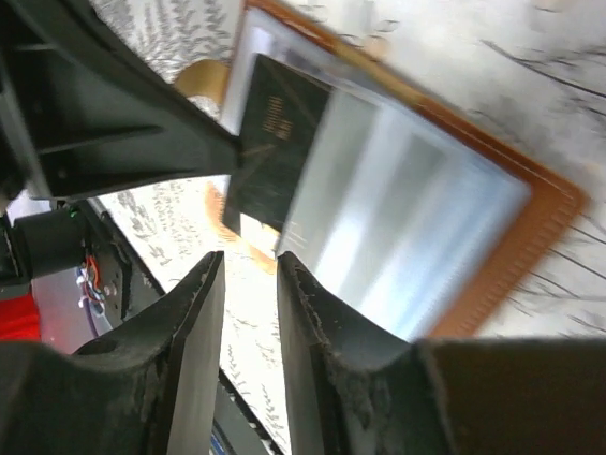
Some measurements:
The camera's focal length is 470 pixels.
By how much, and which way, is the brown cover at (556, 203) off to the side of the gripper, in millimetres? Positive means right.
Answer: 85
